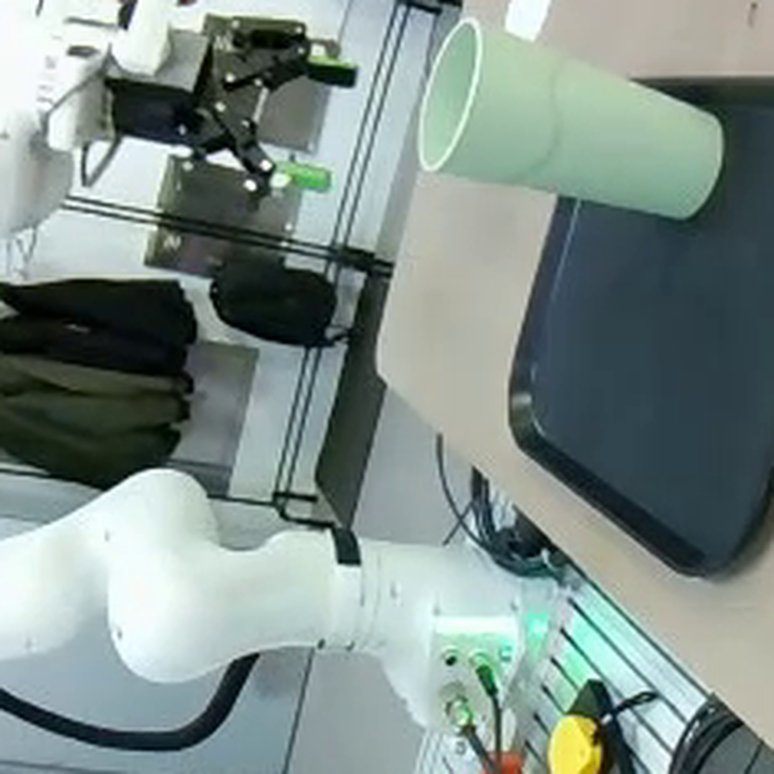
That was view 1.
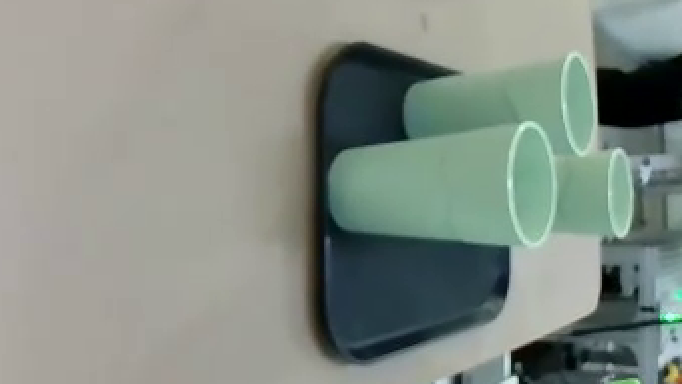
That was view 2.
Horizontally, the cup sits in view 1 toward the right.
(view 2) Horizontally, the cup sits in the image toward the right.
